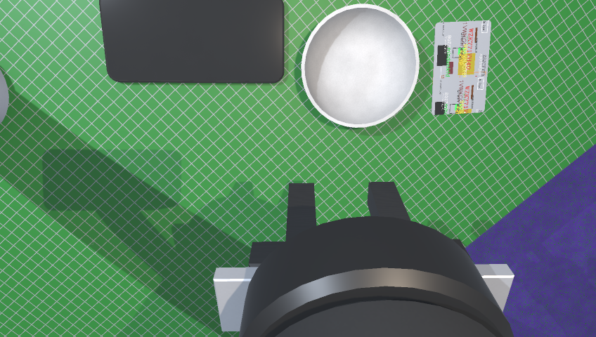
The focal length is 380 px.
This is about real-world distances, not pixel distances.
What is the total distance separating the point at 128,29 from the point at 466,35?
0.307 meters

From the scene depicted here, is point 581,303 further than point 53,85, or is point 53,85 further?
point 581,303

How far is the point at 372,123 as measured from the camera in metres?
0.341

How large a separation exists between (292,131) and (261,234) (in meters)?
0.112

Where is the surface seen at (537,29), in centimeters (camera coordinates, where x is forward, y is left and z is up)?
(36.1, -22.8, 13.2)

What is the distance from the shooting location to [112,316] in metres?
0.405

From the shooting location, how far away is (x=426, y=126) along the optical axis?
377 mm

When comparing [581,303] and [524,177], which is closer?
[524,177]

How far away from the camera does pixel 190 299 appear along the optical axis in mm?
406

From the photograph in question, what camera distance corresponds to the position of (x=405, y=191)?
393 millimetres

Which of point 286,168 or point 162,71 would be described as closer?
point 162,71

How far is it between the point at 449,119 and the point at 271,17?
0.198 metres

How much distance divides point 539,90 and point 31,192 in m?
0.506

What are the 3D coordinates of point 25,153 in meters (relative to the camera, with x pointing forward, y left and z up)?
(0.356, 0.255, 0.014)

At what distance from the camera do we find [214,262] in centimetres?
39.8

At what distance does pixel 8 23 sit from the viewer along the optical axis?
327mm

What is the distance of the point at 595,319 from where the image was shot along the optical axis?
1452 mm

